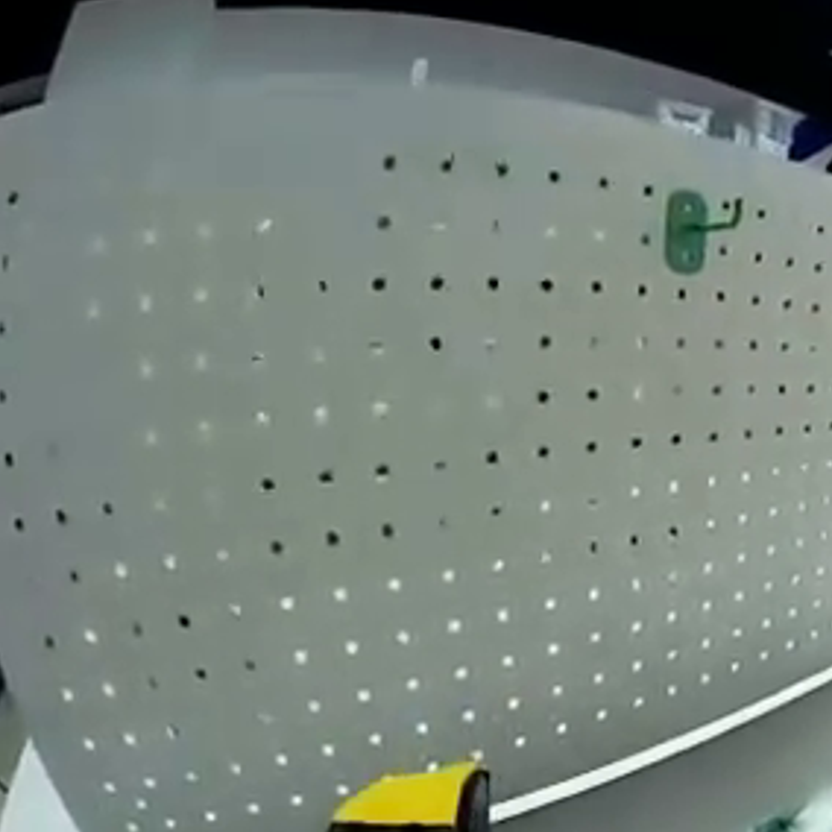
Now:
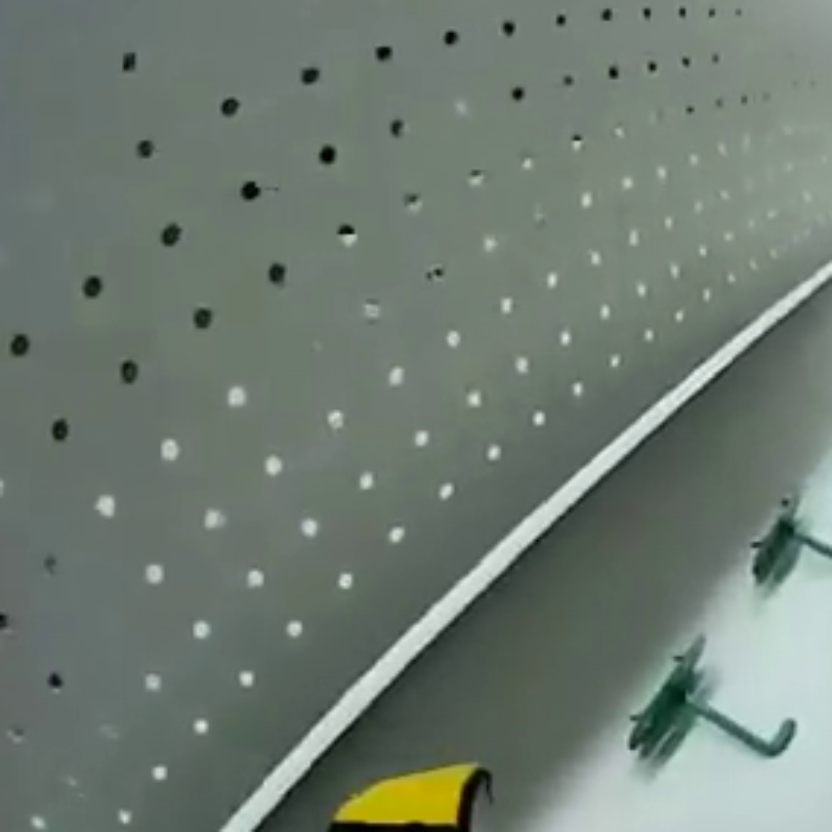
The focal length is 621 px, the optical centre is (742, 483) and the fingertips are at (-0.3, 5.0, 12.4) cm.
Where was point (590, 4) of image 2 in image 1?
[733, 383]
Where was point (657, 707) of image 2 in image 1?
out of view
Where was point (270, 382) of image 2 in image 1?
[418, 586]
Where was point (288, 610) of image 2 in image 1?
[376, 726]
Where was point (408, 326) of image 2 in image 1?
[524, 585]
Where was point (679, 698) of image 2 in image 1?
out of view
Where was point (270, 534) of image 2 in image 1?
[386, 675]
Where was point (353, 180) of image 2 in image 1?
[507, 478]
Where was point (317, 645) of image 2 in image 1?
[387, 757]
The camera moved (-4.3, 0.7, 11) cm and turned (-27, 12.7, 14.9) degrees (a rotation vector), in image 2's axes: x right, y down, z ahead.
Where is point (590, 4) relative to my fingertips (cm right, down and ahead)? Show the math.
In image 1: (733, 383)
Lens distortion: too large to triangulate
Depth by eye ≈ 18.4 cm
Right of the camera ≈ -5.9 cm
Down from the camera ≈ -18.8 cm
Offset = (right, down, depth) − fingertips = (-5.9, -18.8, 18.4) − (-0.3, 5.0, 12.4) = (-5.6, -23.8, 6.0) cm
Would the fingertips close on that exact spot? no
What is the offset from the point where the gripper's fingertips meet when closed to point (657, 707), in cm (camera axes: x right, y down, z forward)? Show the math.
In image 1: out of view, so can't triangulate
Depth by eye ≈ 18.7 cm
Right of the camera ≈ -2.7 cm
Down from the camera ≈ 7.1 cm
Offset = (right, down, depth) − fingertips = (-2.7, 7.1, 18.7) − (-0.3, 5.0, 12.4) = (-2.4, 2.1, 6.3) cm
Would the fingertips close on that exact spot? no
